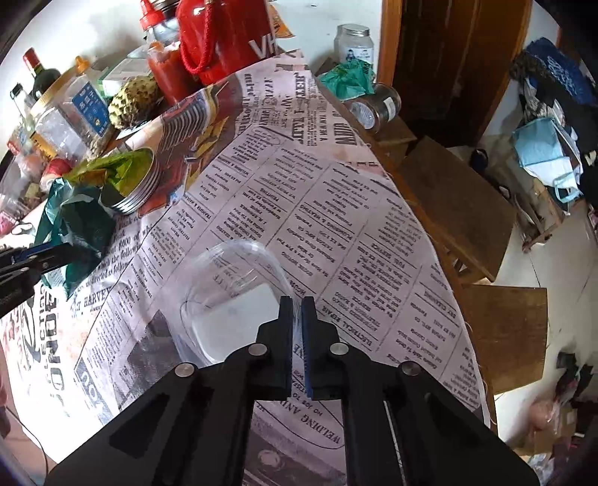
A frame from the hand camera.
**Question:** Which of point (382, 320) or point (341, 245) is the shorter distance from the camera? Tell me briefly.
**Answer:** Point (382, 320) is the nearer one.

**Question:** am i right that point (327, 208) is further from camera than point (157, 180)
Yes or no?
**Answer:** No

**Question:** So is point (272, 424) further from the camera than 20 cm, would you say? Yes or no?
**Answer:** No

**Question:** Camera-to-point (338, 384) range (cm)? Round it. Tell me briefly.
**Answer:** Roughly 7 cm.

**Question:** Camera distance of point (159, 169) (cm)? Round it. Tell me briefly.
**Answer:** 18 cm or so.

